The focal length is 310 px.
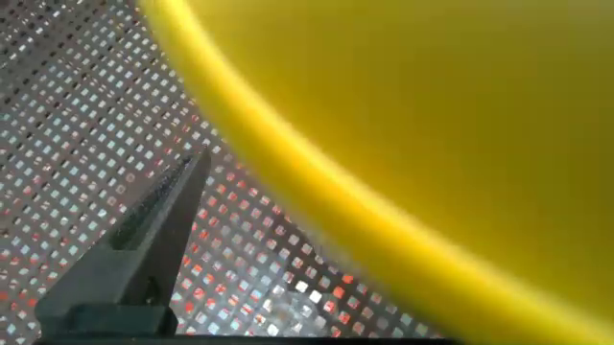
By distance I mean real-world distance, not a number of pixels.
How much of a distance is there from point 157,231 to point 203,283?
158mm

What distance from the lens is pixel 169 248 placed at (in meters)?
0.091

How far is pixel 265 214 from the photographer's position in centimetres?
24.6

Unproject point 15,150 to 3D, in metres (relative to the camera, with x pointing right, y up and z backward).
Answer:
(-0.252, 0.021, -0.270)

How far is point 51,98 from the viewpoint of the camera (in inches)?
11.24

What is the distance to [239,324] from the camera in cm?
21.8

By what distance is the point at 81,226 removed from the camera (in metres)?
0.256

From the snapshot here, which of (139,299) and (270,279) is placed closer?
(139,299)

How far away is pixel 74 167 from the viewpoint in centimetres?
27.1

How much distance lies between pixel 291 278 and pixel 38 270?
0.651 ft

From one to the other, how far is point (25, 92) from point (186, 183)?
290 millimetres

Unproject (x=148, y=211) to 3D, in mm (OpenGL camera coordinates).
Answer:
(-45, -10, -90)

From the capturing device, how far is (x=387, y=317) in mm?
210

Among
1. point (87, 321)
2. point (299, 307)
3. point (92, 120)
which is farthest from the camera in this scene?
point (92, 120)

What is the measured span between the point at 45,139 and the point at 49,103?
3.4cm

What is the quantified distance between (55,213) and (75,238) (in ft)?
0.090

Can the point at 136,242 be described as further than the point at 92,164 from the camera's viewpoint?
No

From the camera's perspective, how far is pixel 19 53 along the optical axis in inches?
11.46

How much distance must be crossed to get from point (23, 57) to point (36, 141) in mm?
85

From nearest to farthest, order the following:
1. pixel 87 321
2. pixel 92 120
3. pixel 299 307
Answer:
pixel 87 321
pixel 299 307
pixel 92 120

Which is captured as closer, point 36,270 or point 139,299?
point 139,299

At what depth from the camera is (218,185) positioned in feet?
0.825

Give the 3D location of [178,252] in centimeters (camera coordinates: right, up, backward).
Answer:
(-4.0, -2.4, -9.9)
